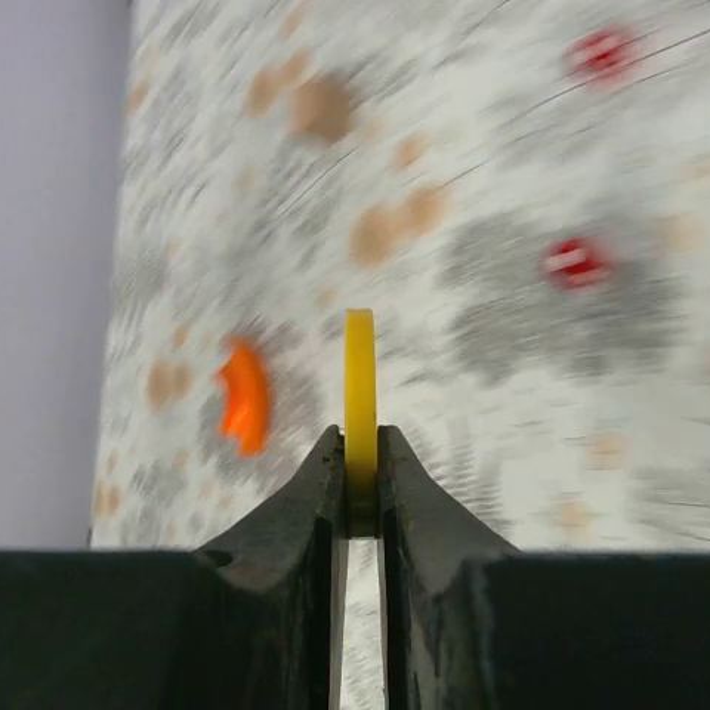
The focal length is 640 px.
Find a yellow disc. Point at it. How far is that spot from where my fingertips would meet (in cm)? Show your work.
Where the fingertips would meet: pixel (363, 441), depth ≈ 14.9 cm
Yellow disc: pixel (358, 321), depth ≈ 13.6 cm
Ahead = object depth − fingertip depth = 13.6 − 14.9 = -1.3 cm
Right of the fingertips ≈ -0.1 cm
Down from the fingertips ≈ -2.7 cm
Distance = √(ahead² + right² + down²) = √((-1.3)² + (-0.1)² + (-2.7)²) = 3.0 cm
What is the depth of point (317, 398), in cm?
41.7
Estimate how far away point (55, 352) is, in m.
0.712
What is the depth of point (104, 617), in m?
0.032
